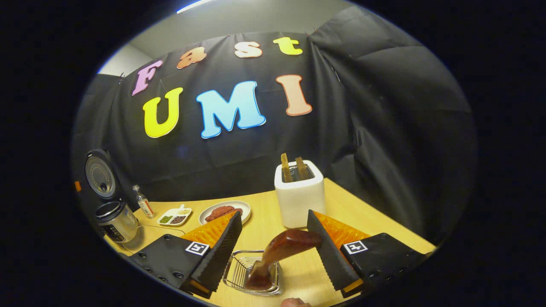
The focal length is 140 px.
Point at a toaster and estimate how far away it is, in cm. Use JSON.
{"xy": [298, 200], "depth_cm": 29.5}
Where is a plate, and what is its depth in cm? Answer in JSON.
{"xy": [245, 210], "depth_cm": 45.8}
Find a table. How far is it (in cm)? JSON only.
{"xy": [375, 221], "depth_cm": 25.2}
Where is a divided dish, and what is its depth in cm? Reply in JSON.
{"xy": [173, 217], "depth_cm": 42.1}
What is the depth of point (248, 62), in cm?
63.6
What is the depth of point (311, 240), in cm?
8.7
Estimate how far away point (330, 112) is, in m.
0.71
